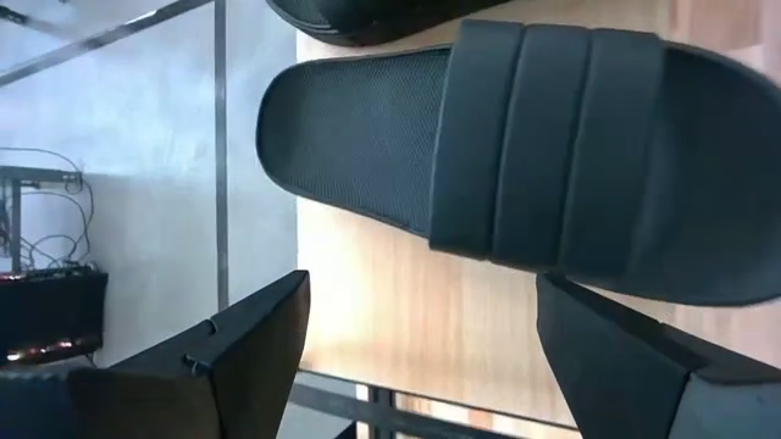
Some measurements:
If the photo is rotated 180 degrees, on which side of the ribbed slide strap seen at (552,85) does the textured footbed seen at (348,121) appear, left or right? right
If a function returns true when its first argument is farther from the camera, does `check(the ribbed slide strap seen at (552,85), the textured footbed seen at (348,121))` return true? no
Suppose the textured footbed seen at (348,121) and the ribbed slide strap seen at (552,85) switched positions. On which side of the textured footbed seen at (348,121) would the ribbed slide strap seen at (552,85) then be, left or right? left
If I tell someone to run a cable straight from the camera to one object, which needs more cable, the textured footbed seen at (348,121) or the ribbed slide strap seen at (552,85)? the textured footbed
